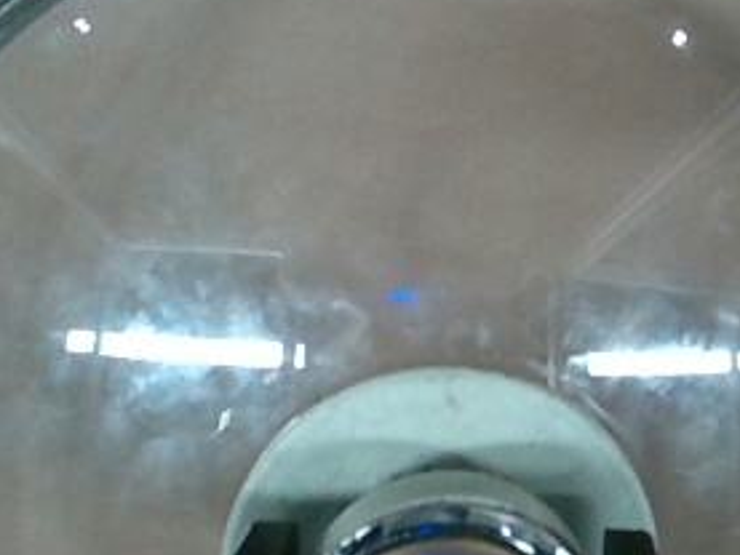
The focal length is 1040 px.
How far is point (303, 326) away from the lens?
9.15 inches

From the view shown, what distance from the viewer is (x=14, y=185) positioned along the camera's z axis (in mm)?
225

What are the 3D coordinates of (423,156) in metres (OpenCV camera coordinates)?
(0.012, -0.026, 0.224)

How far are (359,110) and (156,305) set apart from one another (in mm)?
61

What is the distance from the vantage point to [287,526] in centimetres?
16.4

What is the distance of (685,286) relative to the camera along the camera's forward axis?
226 millimetres

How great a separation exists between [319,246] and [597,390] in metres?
0.070

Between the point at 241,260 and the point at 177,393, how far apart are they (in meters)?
0.033

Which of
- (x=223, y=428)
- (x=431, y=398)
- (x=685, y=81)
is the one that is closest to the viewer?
(x=431, y=398)

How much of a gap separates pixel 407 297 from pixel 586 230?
4.2 centimetres

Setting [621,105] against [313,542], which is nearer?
[313,542]

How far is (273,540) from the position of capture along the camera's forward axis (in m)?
0.157

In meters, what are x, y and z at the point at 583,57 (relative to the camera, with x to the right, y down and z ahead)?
(0.046, -0.047, 0.216)

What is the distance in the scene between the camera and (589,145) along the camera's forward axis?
221mm

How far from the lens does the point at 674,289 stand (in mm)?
226

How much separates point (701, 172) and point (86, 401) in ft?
0.473

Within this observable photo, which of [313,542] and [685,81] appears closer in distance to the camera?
[313,542]

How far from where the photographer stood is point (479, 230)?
227 mm

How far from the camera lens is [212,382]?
9.30 inches

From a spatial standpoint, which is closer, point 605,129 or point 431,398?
point 431,398

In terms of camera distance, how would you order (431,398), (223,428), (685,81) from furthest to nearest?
(223,428)
(685,81)
(431,398)

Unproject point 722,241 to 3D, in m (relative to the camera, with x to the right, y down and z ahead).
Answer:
(0.079, -0.008, 0.223)

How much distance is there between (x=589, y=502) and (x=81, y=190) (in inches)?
4.92
